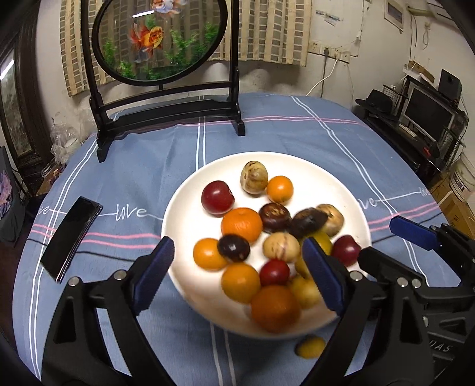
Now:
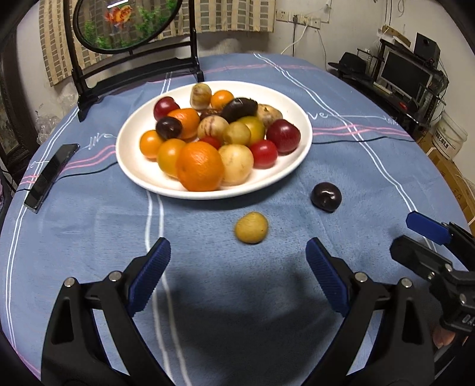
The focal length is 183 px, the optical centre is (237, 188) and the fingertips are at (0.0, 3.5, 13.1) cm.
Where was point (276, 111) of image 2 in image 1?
[340, 217]
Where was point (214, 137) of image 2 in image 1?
[285, 263]
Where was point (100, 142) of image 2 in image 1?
[131, 220]
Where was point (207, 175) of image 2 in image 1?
[284, 322]
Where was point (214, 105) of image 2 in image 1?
[272, 195]
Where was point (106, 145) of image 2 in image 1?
[141, 230]
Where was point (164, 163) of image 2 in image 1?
[230, 290]
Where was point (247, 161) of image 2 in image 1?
[317, 298]
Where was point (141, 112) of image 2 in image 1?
[185, 191]
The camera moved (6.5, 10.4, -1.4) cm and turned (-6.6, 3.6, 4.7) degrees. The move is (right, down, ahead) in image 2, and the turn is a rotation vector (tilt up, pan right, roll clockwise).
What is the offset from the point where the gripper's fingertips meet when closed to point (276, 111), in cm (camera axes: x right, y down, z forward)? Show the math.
Same point in image 1: (340, 217)
Lens distortion: too large to triangulate
Estimated depth ≈ 22.3 cm
Right of the camera ≈ 5.2 cm
Down from the camera ≈ -10.1 cm
From the fingertips = (right, down, depth) - fingertips = (5.2, -10.1, 22.3) - (0.0, 3.5, 13.1) = (5.2, -13.6, 9.2) cm
Between the fingers? no
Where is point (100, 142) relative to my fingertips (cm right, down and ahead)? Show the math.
Same point in image 1: (131, 220)
Lens distortion: too large to triangulate
Estimated depth ≈ 22.8 cm
Right of the camera ≈ -22.2 cm
Down from the camera ≈ -7.4 cm
From the fingertips = (right, down, depth) - fingertips = (-22.2, -7.4, 22.8) - (0.0, 3.5, 13.1) = (-22.2, -10.9, 9.7) cm
Between the fingers? no
